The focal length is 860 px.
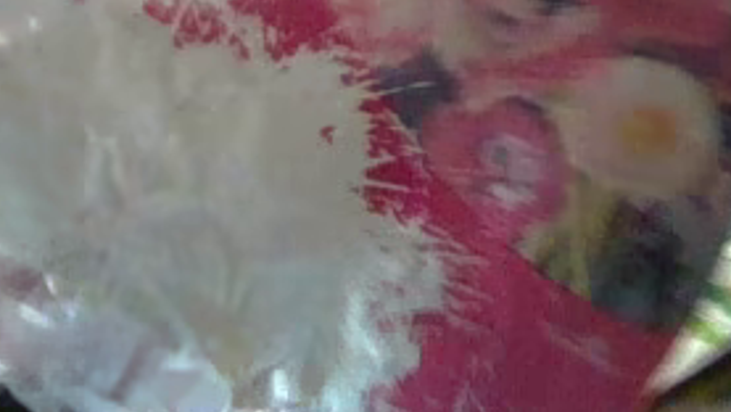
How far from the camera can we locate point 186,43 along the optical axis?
0.10 m

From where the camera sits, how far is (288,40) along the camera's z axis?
0.10 m

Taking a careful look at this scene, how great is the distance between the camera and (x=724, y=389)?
162 millimetres

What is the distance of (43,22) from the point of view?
106 mm

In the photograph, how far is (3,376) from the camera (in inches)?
4.11

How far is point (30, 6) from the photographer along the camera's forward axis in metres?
0.11

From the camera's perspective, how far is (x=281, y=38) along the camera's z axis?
4.05 inches

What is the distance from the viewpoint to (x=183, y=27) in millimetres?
104
